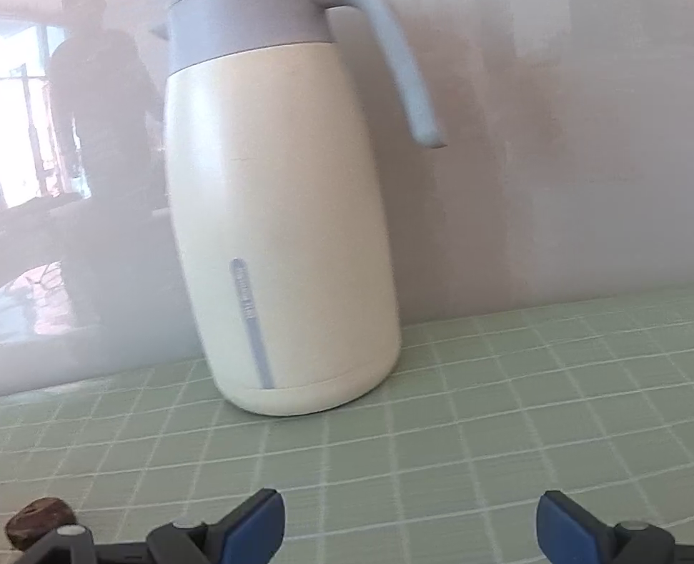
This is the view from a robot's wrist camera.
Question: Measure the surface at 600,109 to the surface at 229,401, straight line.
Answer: ~35 cm

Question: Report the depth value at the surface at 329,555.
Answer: Somewhere near 20 cm.

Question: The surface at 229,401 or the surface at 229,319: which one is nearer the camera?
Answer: I'd say the surface at 229,319.

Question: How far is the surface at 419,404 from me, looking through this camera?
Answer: Close to 30 cm.

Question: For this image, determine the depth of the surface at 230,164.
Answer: The camera is 27 cm from the surface at 230,164.

